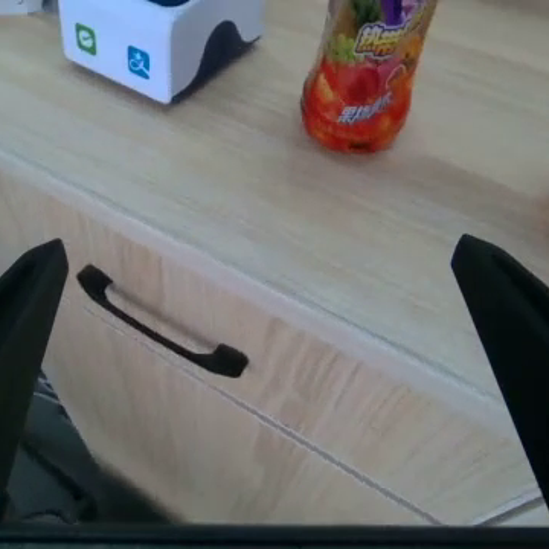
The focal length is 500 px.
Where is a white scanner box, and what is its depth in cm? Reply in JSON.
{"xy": [153, 37], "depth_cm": 29.8}
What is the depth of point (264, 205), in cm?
29.2
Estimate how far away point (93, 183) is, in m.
0.303
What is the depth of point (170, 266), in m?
0.281
